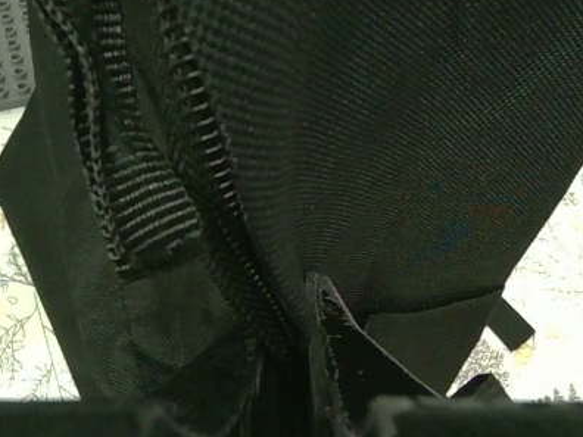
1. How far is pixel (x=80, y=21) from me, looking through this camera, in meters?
0.076 m
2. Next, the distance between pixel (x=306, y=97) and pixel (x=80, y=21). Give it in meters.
0.034 m
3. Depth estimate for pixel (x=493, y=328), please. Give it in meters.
0.418 m
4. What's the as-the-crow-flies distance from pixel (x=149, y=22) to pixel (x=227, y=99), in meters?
0.012 m
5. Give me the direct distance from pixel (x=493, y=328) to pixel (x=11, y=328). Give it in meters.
0.305 m
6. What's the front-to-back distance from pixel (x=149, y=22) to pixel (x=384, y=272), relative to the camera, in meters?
0.091 m
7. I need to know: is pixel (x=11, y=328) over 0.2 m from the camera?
yes
